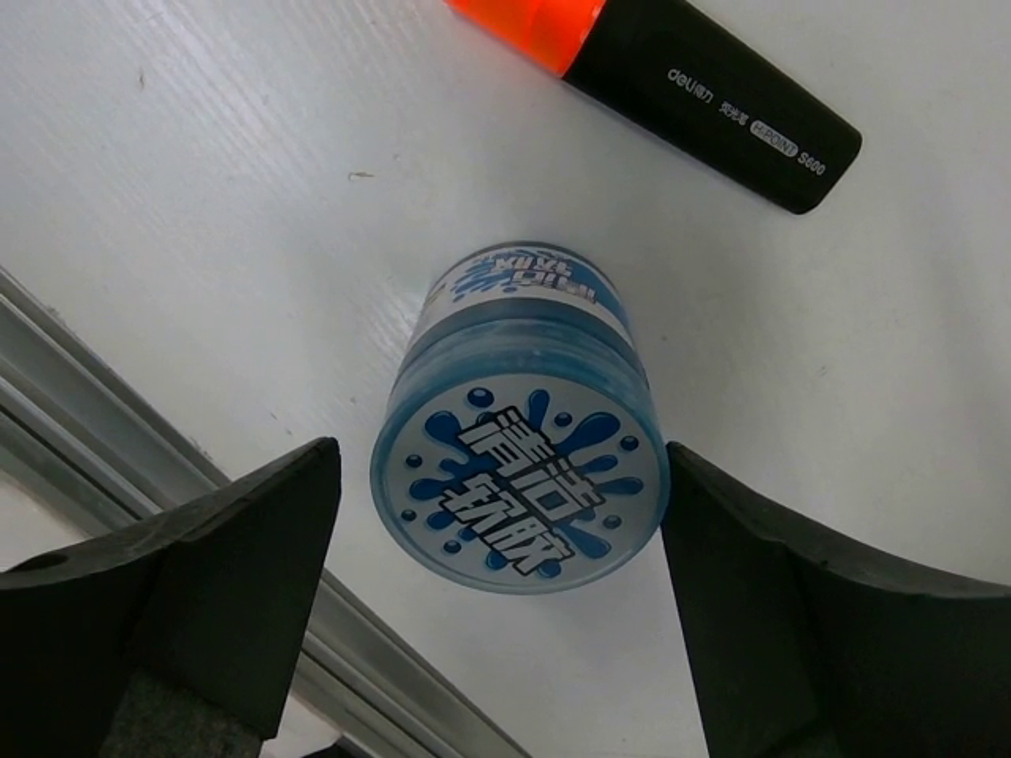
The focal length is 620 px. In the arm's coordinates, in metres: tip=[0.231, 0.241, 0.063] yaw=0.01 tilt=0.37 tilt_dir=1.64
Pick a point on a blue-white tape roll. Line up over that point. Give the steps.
Blue-white tape roll: pixel (522, 465)
Where the gripper would land: (494, 454)
Error right in the image ~ 0.007 m
Error up in the image ~ 0.011 m
Image right, in the arm's axes = (cos(yaw), sin(yaw)) = (cos(0.01), sin(0.01)) = (1.000, 0.010)
Image up, in the arm's axes = (-sin(yaw), cos(yaw)) = (-0.010, 1.000)
Move = error right * image right + error up * image up = 0.007 * (1.000, 0.010) + 0.011 * (-0.010, 1.000) = (0.007, 0.011) m
Target = tip + move = (0.231, 0.241) + (0.007, 0.011) = (0.238, 0.252) m
Length of the move = sqrt(0.007**2 + 0.011**2) = 0.013 m
Already lined up (within 0.02 m)? 0.013 < 0.02, so yes
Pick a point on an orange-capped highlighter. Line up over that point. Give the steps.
Orange-capped highlighter: pixel (695, 79)
Where the gripper would land: (494, 454)
Error right in the image ~ 0.045 m
Error up in the image ~ 0.080 m
Image right, in the arm's axes = (cos(yaw), sin(yaw)) = (cos(0.01), sin(0.01)) = (1.000, 0.010)
Image up, in the arm's axes = (-sin(yaw), cos(yaw)) = (-0.010, 1.000)
Move = error right * image right + error up * image up = 0.045 * (1.000, 0.010) + 0.080 * (-0.010, 1.000) = (0.044, 0.080) m
Target = tip + move = (0.231, 0.241) + (0.044, 0.080) = (0.275, 0.321) m
Length of the move = sqrt(0.044**2 + 0.080**2) = 0.091 m
Already lined up (within 0.02 m)? 0.091 >= 0.02, so no
